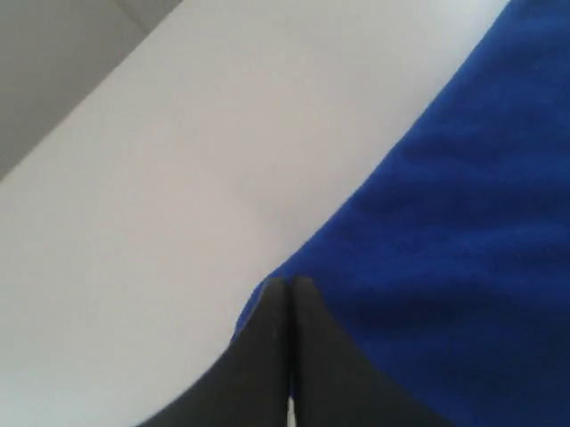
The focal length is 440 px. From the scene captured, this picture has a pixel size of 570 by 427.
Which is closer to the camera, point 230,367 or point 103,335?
point 230,367

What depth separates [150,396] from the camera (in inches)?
9.51

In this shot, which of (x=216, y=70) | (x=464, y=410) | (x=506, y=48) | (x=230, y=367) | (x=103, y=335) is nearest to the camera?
(x=230, y=367)

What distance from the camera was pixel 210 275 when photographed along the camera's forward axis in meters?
0.259

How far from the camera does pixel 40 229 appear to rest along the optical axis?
0.335 meters

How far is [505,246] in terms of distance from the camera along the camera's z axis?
7.56 inches

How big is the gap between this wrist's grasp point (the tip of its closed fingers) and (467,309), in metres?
0.103

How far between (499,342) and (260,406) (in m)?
0.150

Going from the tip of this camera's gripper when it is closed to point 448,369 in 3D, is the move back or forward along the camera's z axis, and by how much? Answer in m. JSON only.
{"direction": "forward", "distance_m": 0.062}

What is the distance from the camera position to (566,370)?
0.167 m

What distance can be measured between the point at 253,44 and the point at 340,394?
299 mm

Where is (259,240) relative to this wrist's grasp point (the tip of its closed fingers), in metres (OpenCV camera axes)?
(-0.016, -0.005, 0.135)

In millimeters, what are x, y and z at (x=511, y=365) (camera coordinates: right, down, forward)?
(90, 68, 175)

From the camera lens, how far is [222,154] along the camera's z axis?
29.6cm

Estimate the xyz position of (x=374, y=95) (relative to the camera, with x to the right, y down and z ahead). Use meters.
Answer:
(0.055, -0.060, 0.266)

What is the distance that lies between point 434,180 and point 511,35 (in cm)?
8.8

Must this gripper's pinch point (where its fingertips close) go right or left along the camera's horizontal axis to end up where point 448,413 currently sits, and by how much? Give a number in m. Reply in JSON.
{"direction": "right", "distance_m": 0.064}

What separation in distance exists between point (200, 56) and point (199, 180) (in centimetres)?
11.3

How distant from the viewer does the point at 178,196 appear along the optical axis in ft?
0.968

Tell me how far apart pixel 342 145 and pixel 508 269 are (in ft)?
0.369

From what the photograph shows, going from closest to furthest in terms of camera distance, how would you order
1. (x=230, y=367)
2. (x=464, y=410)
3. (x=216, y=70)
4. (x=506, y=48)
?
(x=230, y=367) → (x=464, y=410) → (x=506, y=48) → (x=216, y=70)

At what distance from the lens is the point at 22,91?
0.379 meters

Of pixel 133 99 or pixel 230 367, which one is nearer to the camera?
pixel 230 367

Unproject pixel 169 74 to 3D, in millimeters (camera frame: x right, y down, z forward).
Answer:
(-91, -96, 353)

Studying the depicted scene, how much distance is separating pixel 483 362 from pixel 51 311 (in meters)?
0.263

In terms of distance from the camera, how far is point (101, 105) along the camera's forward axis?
373 mm

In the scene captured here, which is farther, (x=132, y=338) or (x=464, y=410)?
(x=132, y=338)
